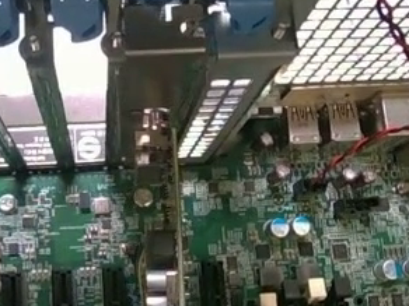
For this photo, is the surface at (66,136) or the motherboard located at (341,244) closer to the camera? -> Looks like the surface at (66,136).
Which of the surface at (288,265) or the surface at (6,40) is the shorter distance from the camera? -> The closer one is the surface at (6,40).
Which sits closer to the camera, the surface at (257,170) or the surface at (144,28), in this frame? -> Looks like the surface at (144,28).
